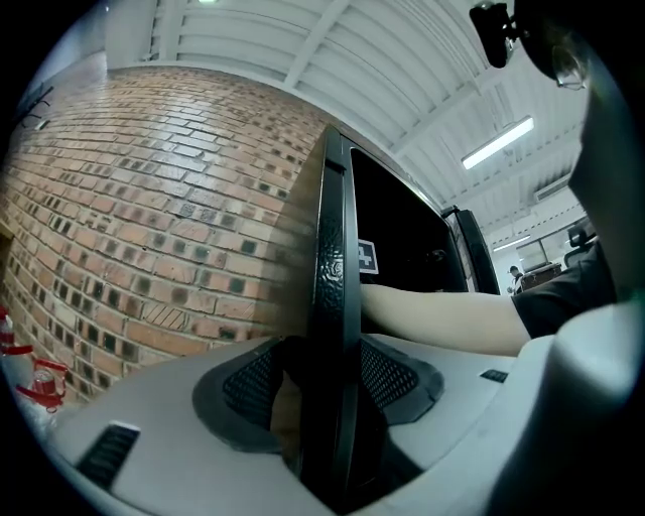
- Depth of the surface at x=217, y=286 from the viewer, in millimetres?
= 346
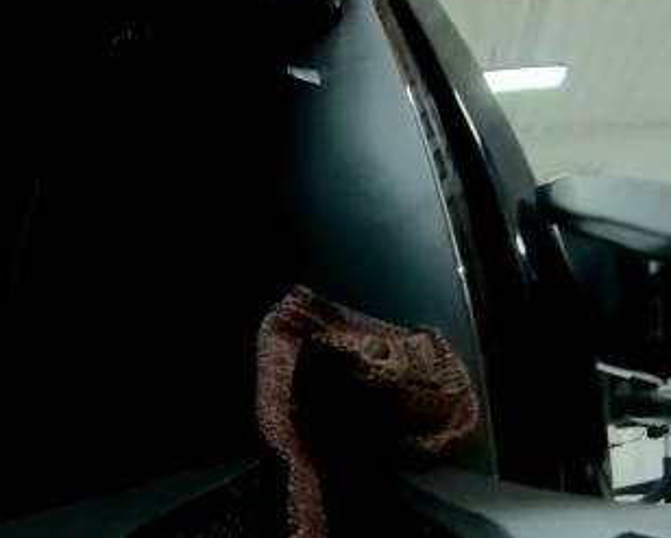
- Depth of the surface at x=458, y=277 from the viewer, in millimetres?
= 147
